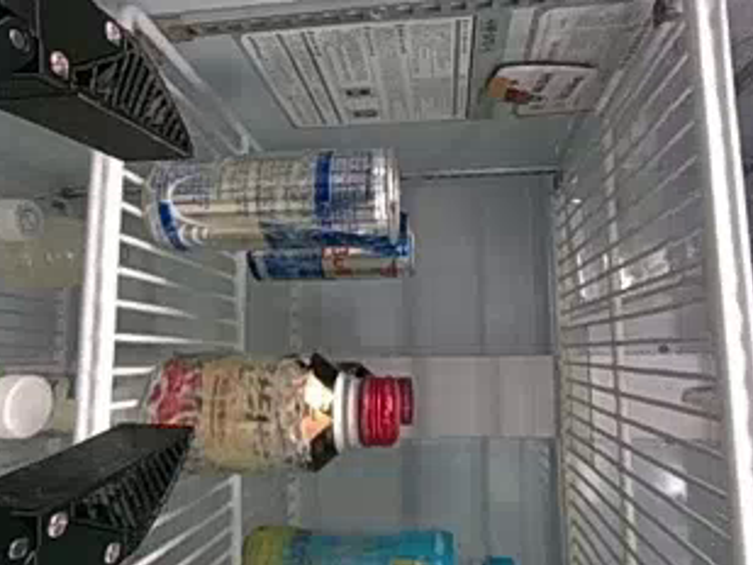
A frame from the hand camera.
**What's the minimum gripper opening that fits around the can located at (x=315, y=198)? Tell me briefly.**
Best guess: 5 centimetres.

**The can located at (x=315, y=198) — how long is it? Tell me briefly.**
It's about 13 centimetres long.

